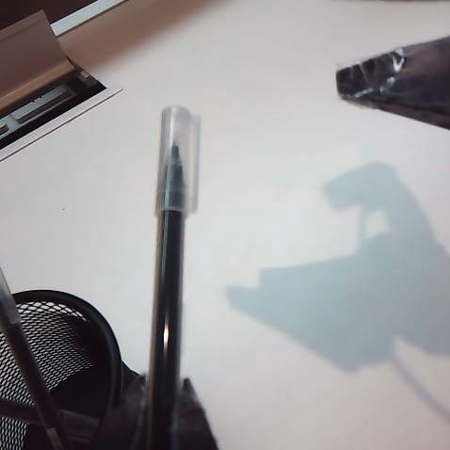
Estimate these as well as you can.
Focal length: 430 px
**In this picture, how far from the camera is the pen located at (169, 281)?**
Along the camera's viewing axis, the pen located at (169, 281) is 11 centimeters out.

